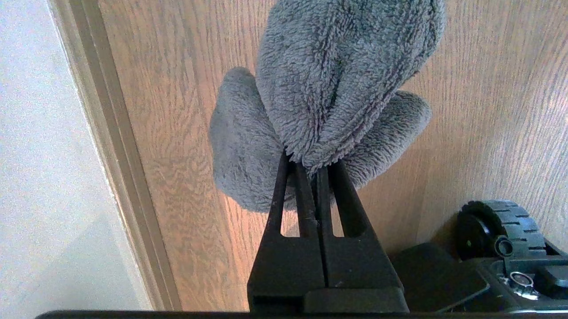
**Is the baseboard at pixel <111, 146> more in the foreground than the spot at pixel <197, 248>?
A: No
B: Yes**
B

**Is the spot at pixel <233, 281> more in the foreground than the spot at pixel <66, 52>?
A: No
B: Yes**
A

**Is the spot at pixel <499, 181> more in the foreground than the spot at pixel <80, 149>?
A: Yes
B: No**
B

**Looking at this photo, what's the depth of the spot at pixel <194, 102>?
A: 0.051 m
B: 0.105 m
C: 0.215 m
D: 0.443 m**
D

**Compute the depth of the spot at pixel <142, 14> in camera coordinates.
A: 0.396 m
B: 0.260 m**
A

